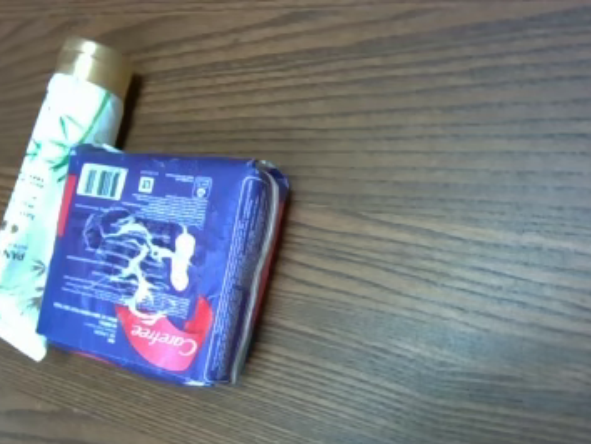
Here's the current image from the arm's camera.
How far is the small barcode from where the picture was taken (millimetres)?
309
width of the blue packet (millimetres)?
125
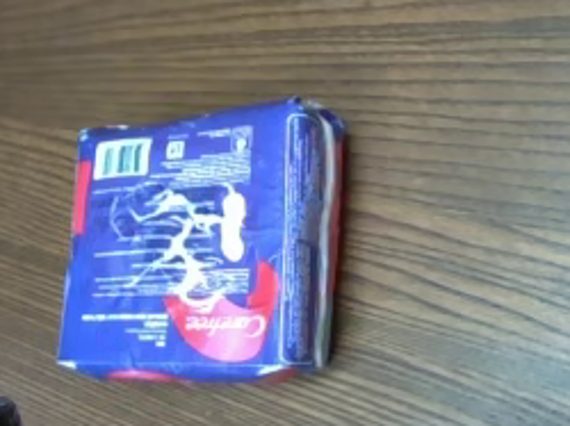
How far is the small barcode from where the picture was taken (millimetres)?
354
